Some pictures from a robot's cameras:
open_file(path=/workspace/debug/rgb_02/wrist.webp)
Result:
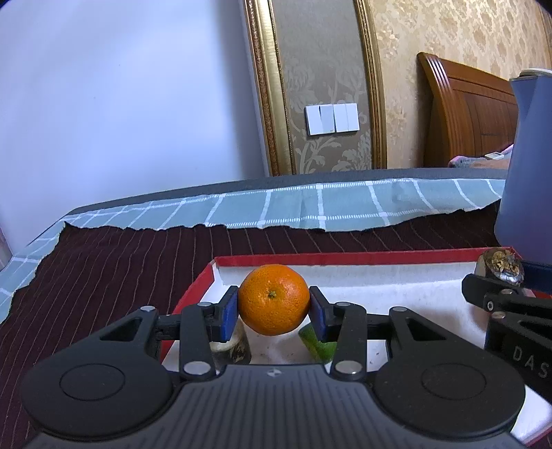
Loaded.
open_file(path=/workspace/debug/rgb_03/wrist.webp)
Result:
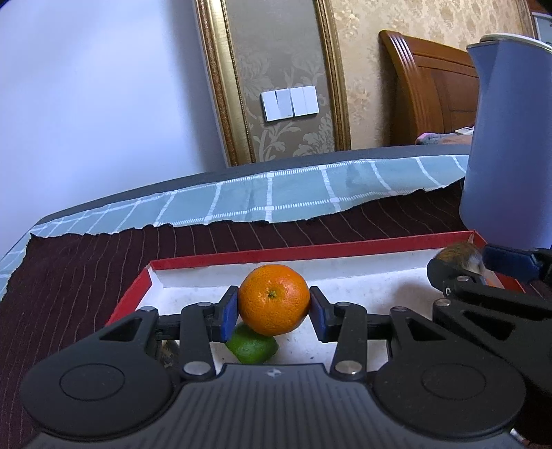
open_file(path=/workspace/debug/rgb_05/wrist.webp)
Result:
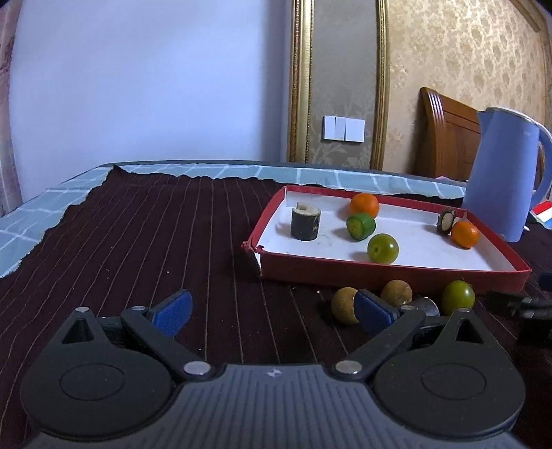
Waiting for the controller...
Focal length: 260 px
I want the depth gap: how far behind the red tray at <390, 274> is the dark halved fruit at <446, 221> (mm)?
about 110 mm

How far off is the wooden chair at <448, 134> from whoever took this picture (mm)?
about 932 mm

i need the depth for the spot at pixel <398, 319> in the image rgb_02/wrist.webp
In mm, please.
about 84 mm

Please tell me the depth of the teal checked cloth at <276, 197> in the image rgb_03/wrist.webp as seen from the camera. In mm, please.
about 385 mm

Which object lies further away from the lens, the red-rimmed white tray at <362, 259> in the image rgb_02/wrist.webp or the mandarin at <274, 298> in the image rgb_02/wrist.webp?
the red-rimmed white tray

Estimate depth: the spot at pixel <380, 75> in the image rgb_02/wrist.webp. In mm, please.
about 683 mm

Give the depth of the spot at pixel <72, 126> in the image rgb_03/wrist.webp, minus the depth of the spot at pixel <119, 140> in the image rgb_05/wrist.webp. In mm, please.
-233 mm

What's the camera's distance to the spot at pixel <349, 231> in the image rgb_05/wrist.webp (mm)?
about 313 mm

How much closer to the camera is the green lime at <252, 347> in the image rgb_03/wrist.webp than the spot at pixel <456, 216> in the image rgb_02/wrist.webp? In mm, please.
153 mm

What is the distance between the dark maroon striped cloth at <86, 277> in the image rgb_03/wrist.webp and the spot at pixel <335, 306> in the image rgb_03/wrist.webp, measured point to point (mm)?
about 329 mm

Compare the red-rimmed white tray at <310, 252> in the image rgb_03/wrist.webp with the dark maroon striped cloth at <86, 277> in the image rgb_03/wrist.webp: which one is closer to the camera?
the red-rimmed white tray

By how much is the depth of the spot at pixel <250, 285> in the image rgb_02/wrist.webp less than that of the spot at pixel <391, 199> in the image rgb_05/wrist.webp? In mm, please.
228 mm

